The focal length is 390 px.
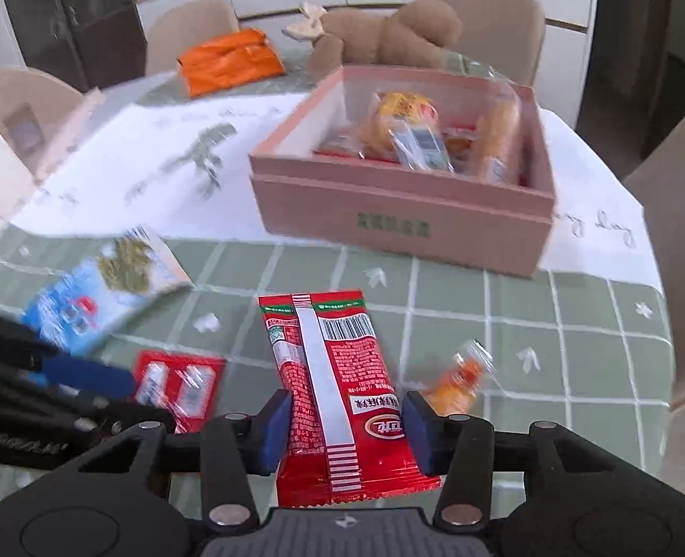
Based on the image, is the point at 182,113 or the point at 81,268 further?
the point at 182,113

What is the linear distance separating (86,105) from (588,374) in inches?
36.95

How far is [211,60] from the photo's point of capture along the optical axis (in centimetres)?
51.2

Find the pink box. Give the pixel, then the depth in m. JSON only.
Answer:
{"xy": [404, 214], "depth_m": 0.240}

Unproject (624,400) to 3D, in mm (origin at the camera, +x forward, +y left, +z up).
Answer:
(176, -163, -67)

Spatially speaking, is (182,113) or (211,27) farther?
(211,27)

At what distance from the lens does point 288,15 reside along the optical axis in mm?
1144

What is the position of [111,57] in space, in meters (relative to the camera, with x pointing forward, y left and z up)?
(1.321, 1.012, 0.997)

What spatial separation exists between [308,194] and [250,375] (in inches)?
4.70

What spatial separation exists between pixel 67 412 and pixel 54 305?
19.4cm

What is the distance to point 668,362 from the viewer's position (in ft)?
0.610

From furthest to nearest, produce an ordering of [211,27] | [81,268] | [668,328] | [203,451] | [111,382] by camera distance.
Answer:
[211,27]
[81,268]
[668,328]
[111,382]
[203,451]

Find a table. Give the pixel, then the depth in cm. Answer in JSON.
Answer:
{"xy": [605, 330], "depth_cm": 20.9}

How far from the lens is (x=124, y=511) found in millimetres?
48

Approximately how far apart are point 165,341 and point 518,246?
0.231m

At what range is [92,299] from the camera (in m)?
0.246

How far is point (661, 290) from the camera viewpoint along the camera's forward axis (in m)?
0.226

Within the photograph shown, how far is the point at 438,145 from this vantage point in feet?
0.966

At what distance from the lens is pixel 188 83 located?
521 mm
